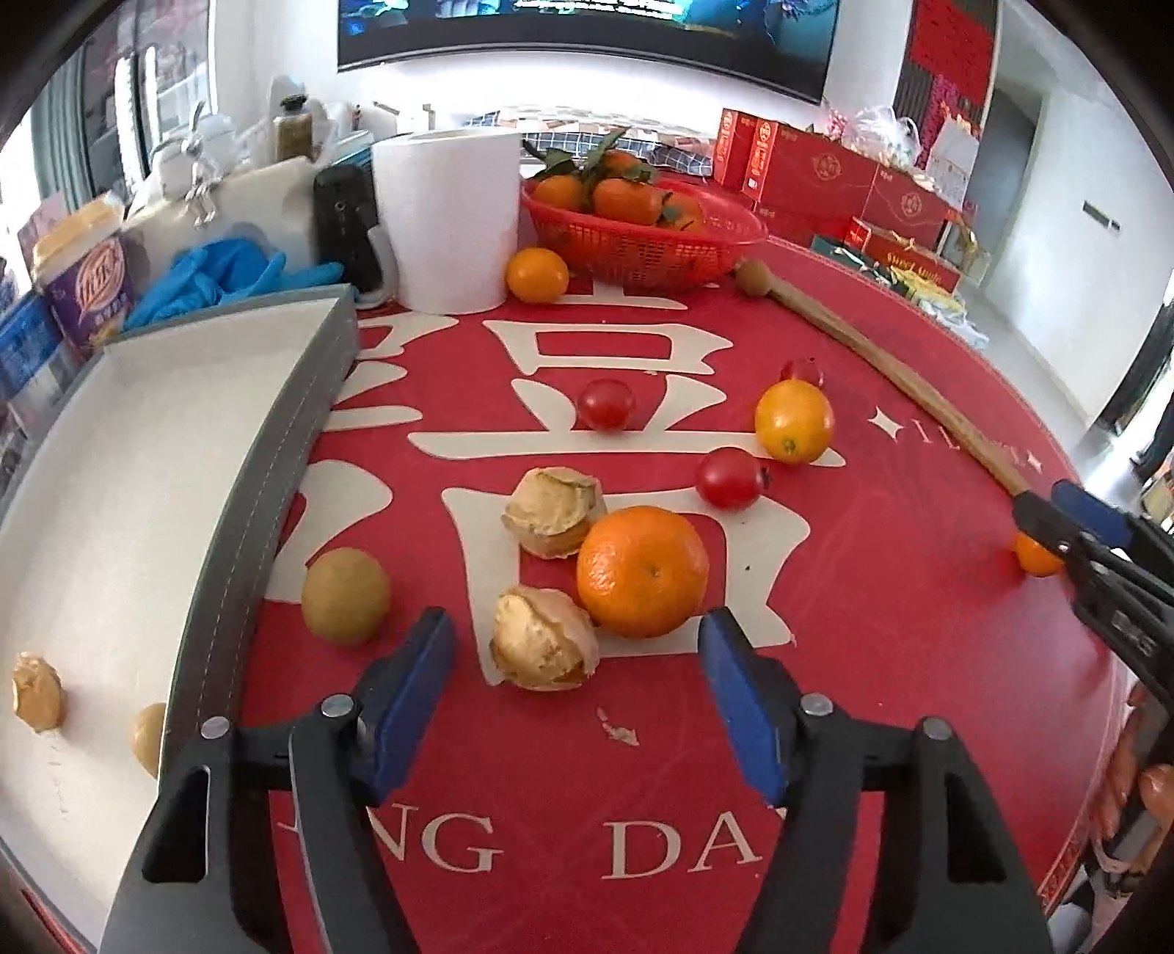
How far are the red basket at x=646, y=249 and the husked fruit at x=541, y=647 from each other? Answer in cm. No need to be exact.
Looks like 21 cm.

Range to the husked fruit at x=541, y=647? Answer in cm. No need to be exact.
Estimated at 10 cm.

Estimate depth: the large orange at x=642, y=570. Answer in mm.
The camera is 107 mm from the large orange at x=642, y=570.

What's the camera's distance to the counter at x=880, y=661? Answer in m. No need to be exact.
About 0.12 m from the camera.

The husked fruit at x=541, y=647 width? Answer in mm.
Best guess: 26 mm.

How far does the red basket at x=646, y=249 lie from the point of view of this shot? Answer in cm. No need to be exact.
The depth is 21 cm.

